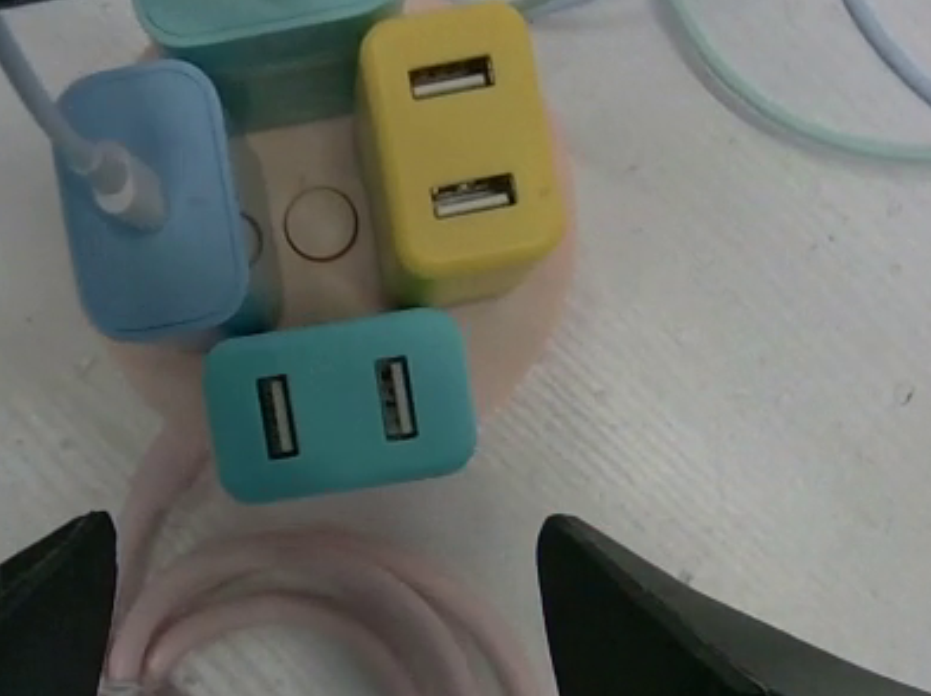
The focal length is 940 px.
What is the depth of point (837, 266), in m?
0.20
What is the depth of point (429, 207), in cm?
13.8
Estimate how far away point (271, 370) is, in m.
0.14
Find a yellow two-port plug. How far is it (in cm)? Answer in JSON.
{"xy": [453, 133], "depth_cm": 13.8}
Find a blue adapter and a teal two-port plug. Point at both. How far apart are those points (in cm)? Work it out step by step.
Blue adapter: pixel (169, 282), depth ≈ 14.3 cm
Teal two-port plug: pixel (349, 406), depth ≈ 14.0 cm
Difference in the image plane ≈ 3.3 cm
Depth difference = 14.3 - 14.0 = 0.3 cm
Total distance = √(difference in the image plane² + depth difference²) = √(3.3² + 0.3²) = 3.3 cm
